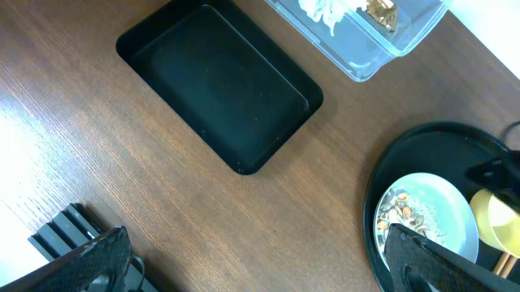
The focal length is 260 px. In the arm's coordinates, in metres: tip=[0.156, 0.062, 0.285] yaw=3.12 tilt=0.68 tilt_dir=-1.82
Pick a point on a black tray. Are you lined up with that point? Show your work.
Black tray: at (240, 92)
Where the gripper would land if lowered straight down: (220, 210)
Gap right in the image ≈ 0.024 m
Gap up in the image ≈ 0.184 m
Image right, in the arm's axes = (cos(yaw), sin(yaw)) = (cos(3.12), sin(3.12)) = (-1.000, 0.022)
Image up, in the arm's axes = (-sin(yaw), cos(yaw)) = (-0.022, -1.000)
Move = gap right * image right + gap up * image up = 0.024 * (-1.000, 0.022) + 0.184 * (-0.022, -1.000) = (-0.028, -0.183) m
Goal = tip + move = (0.156, 0.062) + (-0.028, -0.183) = (0.128, -0.121) m
Distance to move = sqrt((-0.028)^2 + (-0.183)^2) = 0.185 m
Lined up (within 0.02 m)? 0.185 >= 0.02, so no
